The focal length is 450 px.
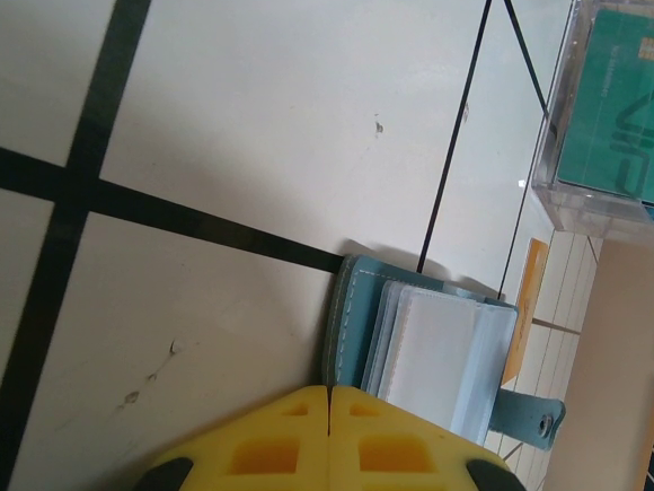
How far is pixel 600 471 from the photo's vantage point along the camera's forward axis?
62.7 centimetres

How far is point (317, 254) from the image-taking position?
90 mm

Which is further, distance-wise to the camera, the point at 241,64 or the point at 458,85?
the point at 458,85

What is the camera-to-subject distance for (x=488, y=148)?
0.528ft

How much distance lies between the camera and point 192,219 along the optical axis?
6.4cm

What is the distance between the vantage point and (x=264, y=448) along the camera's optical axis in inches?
2.84

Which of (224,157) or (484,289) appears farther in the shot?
(484,289)

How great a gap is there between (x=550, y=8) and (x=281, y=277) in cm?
18.7

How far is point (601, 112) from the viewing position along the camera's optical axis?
0.742 ft

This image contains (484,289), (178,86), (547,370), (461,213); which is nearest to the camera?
(178,86)

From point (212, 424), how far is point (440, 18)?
107 mm

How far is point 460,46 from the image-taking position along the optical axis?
0.126 metres

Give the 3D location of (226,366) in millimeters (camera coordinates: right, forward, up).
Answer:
(-17, 75, -20)

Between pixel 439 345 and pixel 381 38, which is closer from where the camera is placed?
pixel 381 38

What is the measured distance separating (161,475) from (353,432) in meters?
0.029

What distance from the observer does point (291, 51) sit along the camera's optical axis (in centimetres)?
7.3

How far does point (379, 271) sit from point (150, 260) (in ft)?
0.188

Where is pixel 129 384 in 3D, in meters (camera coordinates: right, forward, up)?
(-0.027, 0.061, -0.019)

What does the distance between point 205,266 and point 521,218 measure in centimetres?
19.0

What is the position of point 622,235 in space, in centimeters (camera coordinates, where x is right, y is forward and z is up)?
(18.4, 27.6, 0.6)

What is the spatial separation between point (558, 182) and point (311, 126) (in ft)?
0.623

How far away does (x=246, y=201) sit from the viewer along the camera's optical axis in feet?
0.235

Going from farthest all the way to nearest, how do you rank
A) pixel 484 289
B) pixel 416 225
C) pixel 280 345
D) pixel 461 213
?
pixel 484 289 → pixel 461 213 → pixel 416 225 → pixel 280 345
